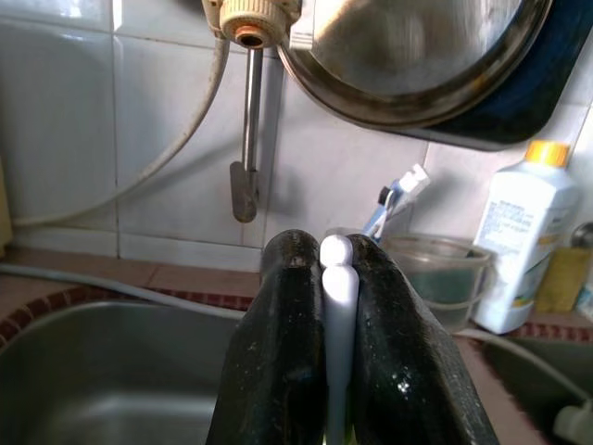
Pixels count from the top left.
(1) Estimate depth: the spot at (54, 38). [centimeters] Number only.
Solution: 39.6
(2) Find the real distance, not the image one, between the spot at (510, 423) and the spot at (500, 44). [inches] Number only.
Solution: 13.2
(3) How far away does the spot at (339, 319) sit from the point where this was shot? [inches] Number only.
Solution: 2.8
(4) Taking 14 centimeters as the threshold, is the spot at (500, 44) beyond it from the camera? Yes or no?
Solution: Yes
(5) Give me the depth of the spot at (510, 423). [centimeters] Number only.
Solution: 31.8
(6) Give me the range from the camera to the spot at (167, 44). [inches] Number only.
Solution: 15.9
